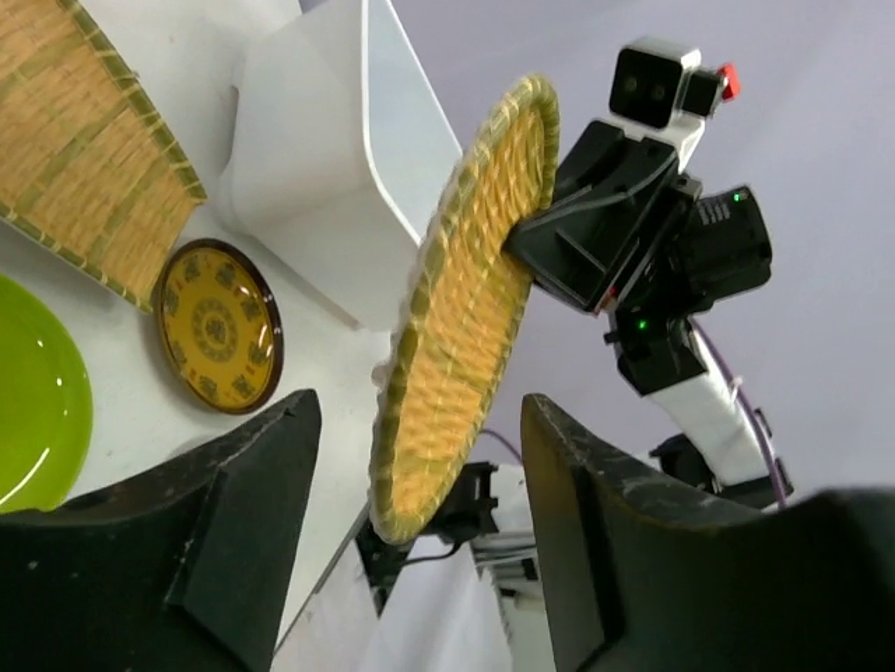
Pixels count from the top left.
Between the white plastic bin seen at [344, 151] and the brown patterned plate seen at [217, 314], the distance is 17.5 centimetres.
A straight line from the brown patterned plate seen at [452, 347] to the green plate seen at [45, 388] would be 24.8 centimetres long.
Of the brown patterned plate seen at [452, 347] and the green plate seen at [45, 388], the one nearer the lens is the brown patterned plate.
